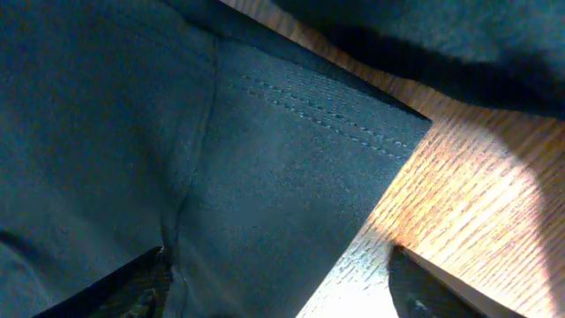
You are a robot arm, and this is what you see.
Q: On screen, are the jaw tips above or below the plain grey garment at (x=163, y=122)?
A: In the image, the jaw tips are below the plain grey garment at (x=163, y=122).
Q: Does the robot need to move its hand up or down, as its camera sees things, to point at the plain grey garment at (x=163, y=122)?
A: To point straight at the plain grey garment at (x=163, y=122), the robot's hand shifts in its camera picture up.
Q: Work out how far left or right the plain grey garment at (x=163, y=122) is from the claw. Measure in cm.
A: The off-center distance of the plain grey garment at (x=163, y=122) from the gripper centerline is 3.7 centimetres left.
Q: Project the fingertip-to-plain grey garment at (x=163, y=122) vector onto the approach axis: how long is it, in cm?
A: Looking down the gripper's axis, the fingertips are behind the plain grey garment at (x=163, y=122) by 1.5 centimetres.
